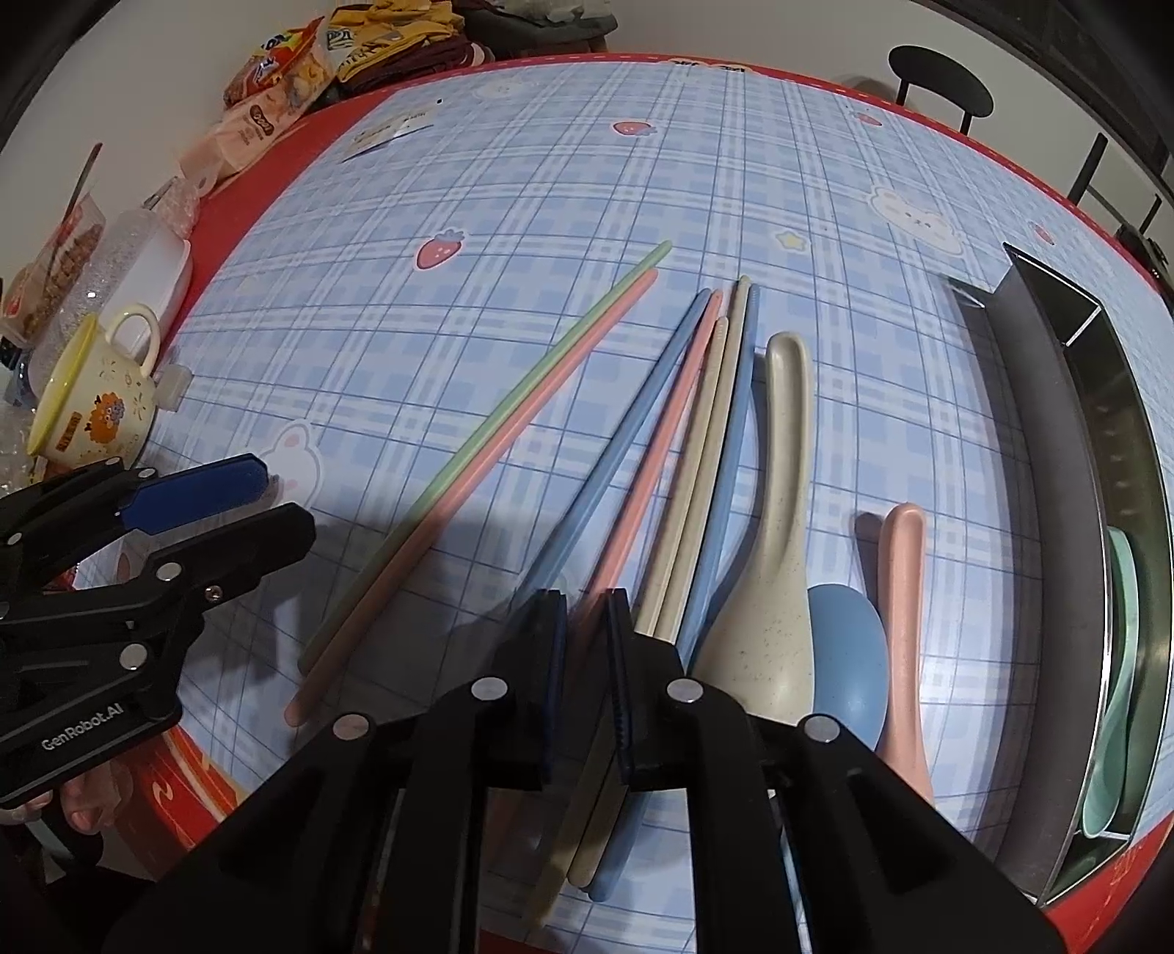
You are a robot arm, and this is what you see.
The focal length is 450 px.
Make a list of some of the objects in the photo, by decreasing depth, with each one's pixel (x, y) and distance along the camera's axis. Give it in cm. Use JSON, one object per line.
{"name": "blue chopstick", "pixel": [544, 570], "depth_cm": 13.6}
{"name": "pink chopstick", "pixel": [617, 550], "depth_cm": 13.3}
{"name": "beige spoon", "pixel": [902, 546], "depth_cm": 11.1}
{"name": "blue spoon", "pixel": [850, 648], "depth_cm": 10.3}
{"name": "beige spoon", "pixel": [758, 650], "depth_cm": 10.1}

